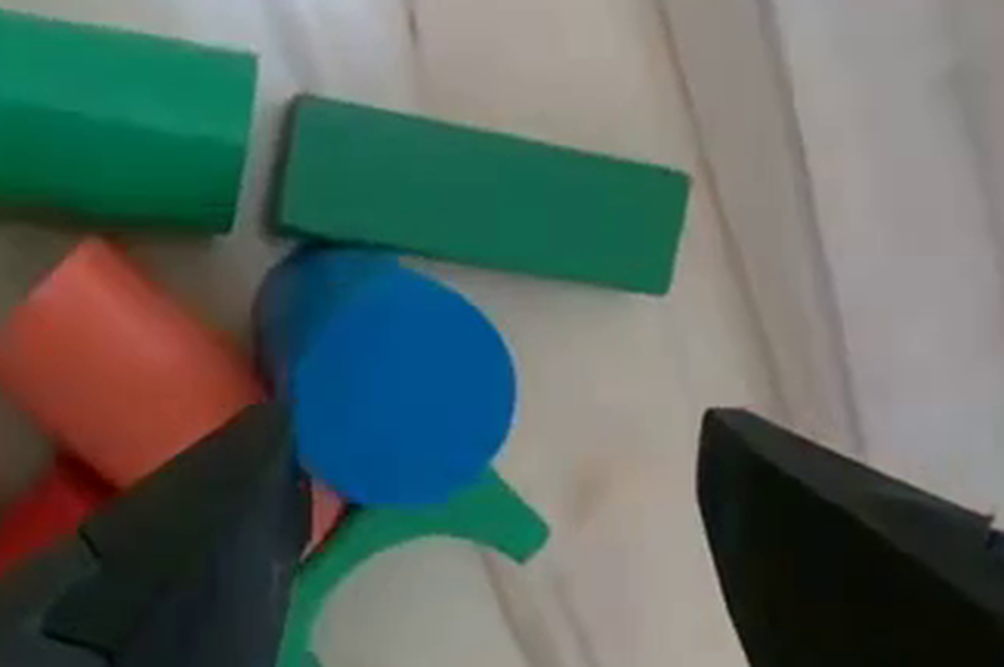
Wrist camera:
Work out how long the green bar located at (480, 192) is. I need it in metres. 0.075 metres.
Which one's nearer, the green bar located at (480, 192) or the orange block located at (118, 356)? The orange block is closest.
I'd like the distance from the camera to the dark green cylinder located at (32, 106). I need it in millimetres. I'd say 144 millimetres.
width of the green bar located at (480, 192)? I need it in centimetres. Maybe 2.3 centimetres.
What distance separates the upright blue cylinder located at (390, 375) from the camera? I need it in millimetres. It's roughly 128 millimetres from the lens.
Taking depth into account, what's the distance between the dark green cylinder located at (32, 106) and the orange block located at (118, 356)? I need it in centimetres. Estimated: 3.9 centimetres.
